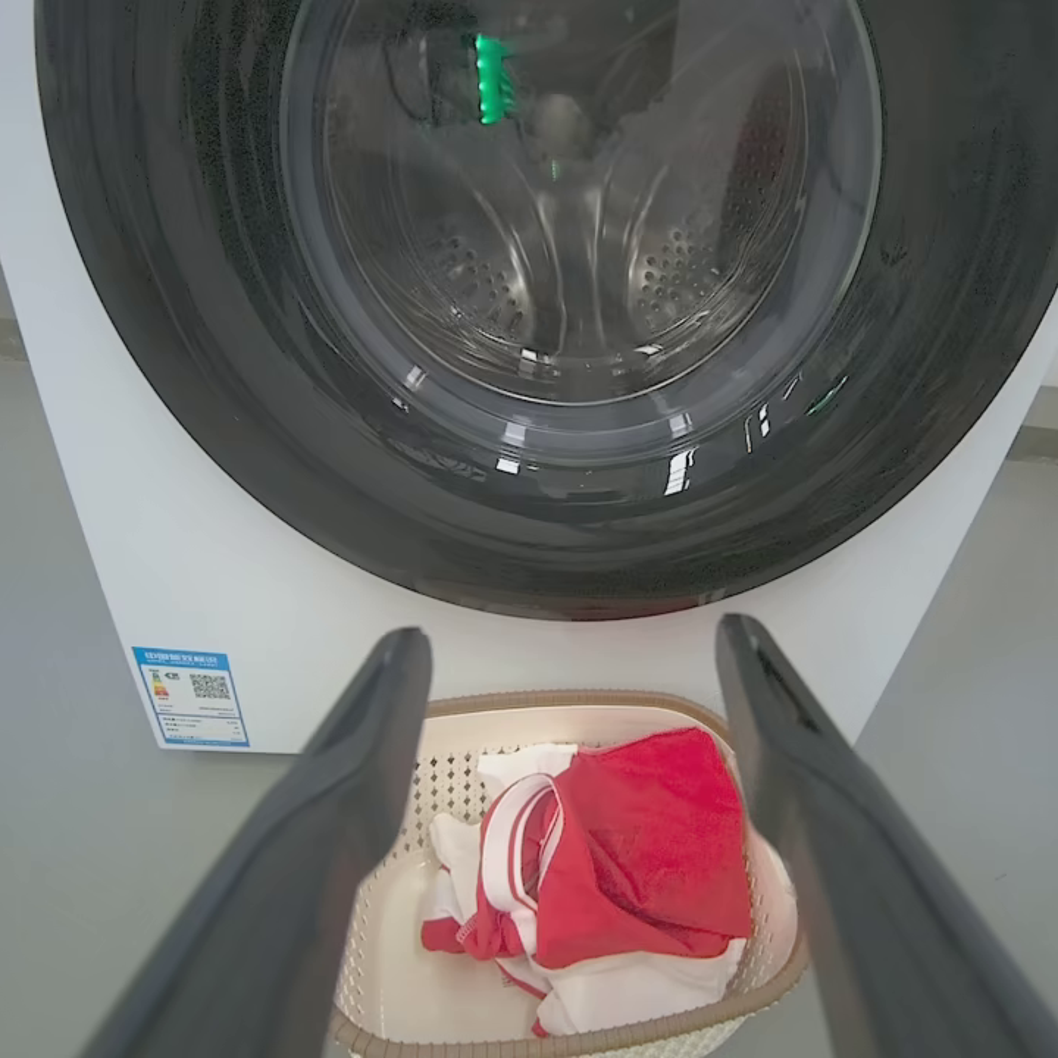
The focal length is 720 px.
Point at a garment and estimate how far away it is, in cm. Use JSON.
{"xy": [591, 894], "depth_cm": 38.2}
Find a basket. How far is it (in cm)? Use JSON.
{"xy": [428, 1004], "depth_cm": 44.1}
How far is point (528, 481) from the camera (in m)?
0.41
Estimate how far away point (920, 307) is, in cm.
35.6
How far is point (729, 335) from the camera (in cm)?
40.0
